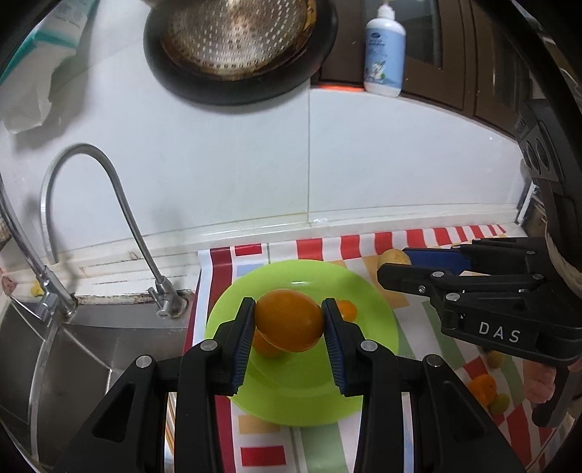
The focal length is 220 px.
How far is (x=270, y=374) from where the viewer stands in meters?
0.21

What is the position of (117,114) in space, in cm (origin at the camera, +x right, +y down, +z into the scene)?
(-22.7, -17.6, 19.1)

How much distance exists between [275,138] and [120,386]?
0.948ft

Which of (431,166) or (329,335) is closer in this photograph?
(329,335)

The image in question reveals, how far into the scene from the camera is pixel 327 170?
0.995 feet

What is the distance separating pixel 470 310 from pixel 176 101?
1.071 ft

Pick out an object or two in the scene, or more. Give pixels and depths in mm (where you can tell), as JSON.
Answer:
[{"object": "green plate", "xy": [370, 327], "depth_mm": 239}, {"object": "lotion bottle", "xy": [383, 54]}, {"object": "strainer", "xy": [236, 39]}, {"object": "steel sink", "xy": [91, 345]}]

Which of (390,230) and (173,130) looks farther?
(390,230)

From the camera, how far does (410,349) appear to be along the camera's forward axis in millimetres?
220

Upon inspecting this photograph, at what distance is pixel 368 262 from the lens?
1.122 feet

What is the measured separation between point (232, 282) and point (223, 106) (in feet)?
0.80

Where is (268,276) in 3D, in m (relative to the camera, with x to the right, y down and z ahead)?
(-0.026, 0.040, 0.301)

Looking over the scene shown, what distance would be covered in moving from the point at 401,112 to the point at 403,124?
0.81 inches

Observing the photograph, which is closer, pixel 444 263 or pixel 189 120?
pixel 444 263

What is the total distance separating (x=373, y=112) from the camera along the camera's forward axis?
25.3 cm

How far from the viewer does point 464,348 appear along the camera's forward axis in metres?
0.20

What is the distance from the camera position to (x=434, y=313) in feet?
0.83

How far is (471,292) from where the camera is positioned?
2.94 inches
